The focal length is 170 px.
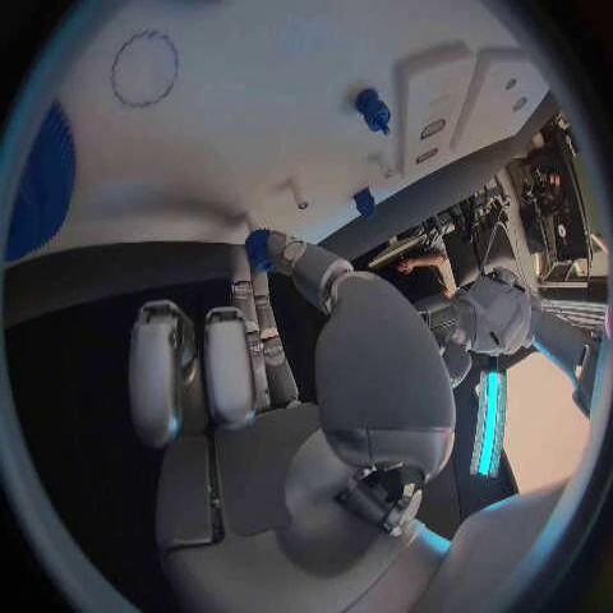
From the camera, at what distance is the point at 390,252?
145.6 cm

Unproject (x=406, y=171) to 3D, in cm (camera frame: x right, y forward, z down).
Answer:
(10.9, 13.9, -11.2)

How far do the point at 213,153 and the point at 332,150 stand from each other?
0.07 m

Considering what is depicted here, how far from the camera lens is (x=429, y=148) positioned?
104 mm

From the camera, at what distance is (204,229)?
11.1cm

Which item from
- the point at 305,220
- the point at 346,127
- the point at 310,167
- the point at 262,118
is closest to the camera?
the point at 262,118

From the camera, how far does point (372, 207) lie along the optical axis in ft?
0.52

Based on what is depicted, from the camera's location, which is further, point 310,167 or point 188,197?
point 310,167

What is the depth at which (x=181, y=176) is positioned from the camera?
0.210ft

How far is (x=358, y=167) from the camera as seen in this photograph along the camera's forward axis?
12.1cm

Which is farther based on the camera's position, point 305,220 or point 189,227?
point 305,220

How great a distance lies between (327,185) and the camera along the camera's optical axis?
0.432 feet

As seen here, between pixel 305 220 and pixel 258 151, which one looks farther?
pixel 305 220

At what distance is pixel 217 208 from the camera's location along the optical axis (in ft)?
0.33

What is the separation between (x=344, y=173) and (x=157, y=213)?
135mm

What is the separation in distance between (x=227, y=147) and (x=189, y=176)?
23mm

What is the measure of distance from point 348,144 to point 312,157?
26mm

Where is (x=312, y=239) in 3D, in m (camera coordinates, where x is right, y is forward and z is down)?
(0.014, 0.235, -0.075)

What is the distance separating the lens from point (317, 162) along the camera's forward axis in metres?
0.10

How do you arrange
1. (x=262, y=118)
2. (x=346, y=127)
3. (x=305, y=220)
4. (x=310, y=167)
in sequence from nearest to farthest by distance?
(x=262, y=118) → (x=346, y=127) → (x=310, y=167) → (x=305, y=220)

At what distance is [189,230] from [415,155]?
0.631 feet

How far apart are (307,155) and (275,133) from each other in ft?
0.09

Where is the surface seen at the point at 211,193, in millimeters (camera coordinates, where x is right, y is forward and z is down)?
(-54, 85, -53)
